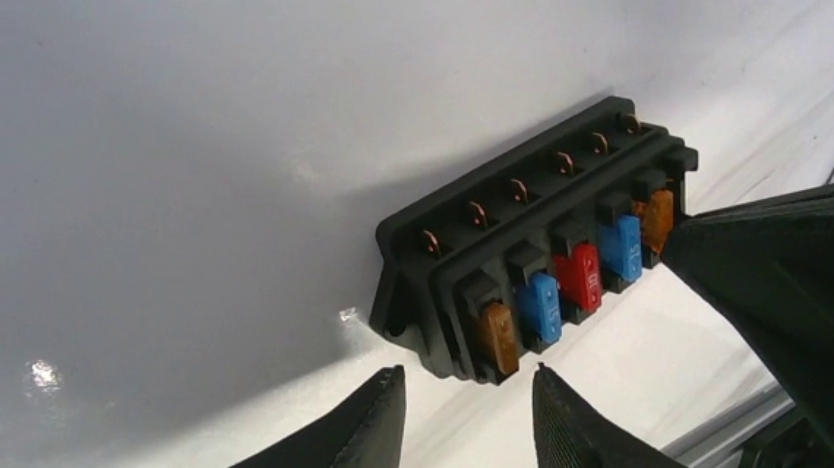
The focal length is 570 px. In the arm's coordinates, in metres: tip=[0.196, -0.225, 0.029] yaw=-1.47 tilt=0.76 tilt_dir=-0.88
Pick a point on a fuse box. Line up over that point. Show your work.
Fuse box: pixel (512, 250)
Where the gripper would land: (420, 354)
Offset right in the image ≈ 0.020 m
Offset up in the image ≈ 0.030 m
Image right, in the arm's axes = (cos(yaw), sin(yaw)) = (cos(-1.47), sin(-1.47)) = (0.101, -0.995)
Image up, in the arm's axes = (-sin(yaw), cos(yaw)) = (0.995, 0.101)
Move = offset right × image right + offset up × image up = 0.020 × (0.101, -0.995) + 0.030 × (0.995, 0.101) = (0.032, -0.017) m
New position = tip + move = (0.196, -0.225) + (0.032, -0.017) = (0.228, -0.242) m
Distance to move = √(0.032² + (-0.017)²) = 0.036 m
Lined up before the move (within 0.02 m)? 0.036 ≥ 0.02, so no
